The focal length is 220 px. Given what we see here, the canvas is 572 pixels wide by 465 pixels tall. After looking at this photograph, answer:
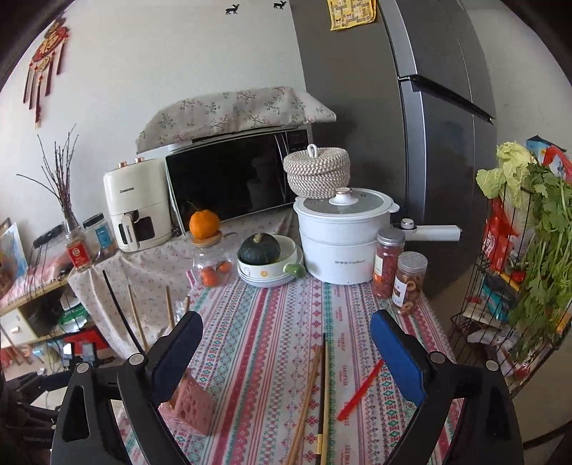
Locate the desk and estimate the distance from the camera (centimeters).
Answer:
(257, 322), 43.3 centimeters

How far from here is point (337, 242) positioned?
0.432 m

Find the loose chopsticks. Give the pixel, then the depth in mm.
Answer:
[308,393], 280 mm

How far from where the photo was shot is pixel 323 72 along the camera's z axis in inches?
25.84

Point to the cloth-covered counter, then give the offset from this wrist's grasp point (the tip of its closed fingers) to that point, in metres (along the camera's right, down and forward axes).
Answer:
[265,343], offset (-0.043, 0.134, 0.254)

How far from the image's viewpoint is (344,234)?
0.418m

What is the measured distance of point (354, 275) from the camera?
0.465 metres

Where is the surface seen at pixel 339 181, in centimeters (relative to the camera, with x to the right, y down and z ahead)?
(12.0, -16.2, 48.3)

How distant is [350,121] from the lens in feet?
2.160

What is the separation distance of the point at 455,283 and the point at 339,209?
0.816 meters

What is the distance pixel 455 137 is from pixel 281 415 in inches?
33.37

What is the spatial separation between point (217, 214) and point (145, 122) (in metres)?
0.564

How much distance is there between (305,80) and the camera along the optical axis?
0.790 m

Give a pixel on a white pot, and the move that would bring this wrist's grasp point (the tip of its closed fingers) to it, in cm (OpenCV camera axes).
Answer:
(343, 243), offset (11.1, -5.2, 30.0)

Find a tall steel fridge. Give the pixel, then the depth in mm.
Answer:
(429, 143), 438 mm

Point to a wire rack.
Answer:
(501, 286)

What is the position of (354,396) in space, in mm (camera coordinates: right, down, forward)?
(99, 213, 264)

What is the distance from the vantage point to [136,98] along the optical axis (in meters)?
0.584

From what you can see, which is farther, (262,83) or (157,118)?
(262,83)

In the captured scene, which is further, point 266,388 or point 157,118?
point 157,118

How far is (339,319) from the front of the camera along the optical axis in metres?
0.412

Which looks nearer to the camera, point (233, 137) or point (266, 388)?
point (266, 388)

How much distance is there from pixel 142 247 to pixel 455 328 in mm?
956
